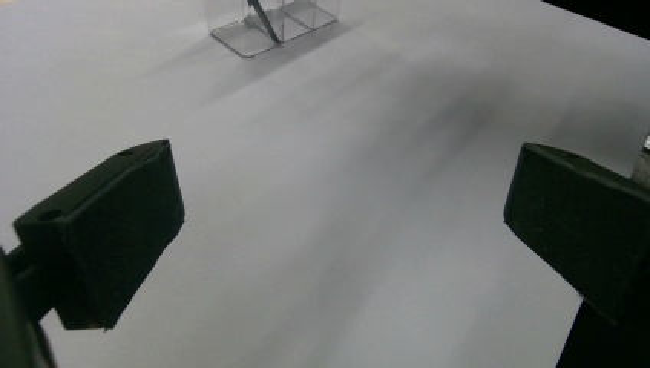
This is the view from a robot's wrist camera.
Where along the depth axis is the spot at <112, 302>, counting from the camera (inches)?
About 2.6 in.

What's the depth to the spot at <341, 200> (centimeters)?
About 21.2 cm.

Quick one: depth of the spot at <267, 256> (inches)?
About 7.2 in.

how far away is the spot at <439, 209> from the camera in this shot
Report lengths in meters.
About 0.216 m.

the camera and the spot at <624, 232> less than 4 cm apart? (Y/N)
N.

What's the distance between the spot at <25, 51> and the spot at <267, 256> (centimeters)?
About 27.4 cm.

